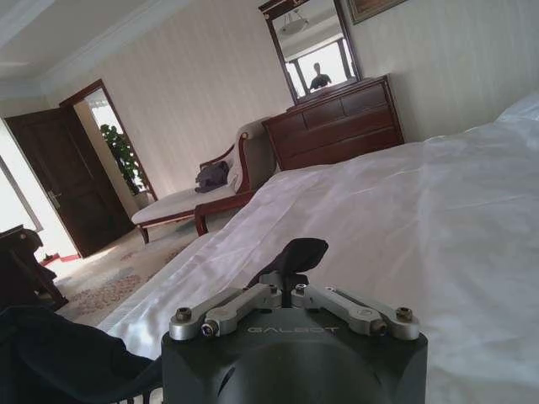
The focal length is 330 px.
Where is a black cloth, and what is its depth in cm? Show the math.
Position in the image: (212, 176)
Endpoints: (198, 182), (229, 170)
Size in the image = √((229 - 198)² + (182 - 170)²) = 33 px
Actual size ≈ 35.7 cm
Depth = focal length × actual size / size in the image = 330 × 35.7 / 33 = 357.0 cm
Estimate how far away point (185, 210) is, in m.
3.54
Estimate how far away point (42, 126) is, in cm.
432.6
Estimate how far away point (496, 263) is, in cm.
47.5
